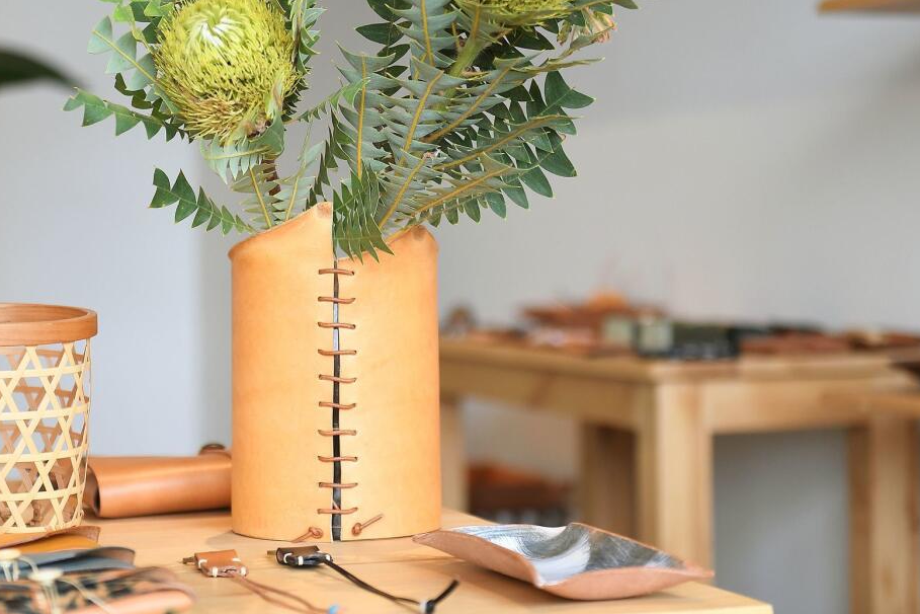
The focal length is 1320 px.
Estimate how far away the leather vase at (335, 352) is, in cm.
89.6
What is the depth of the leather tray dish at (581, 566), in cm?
76.0
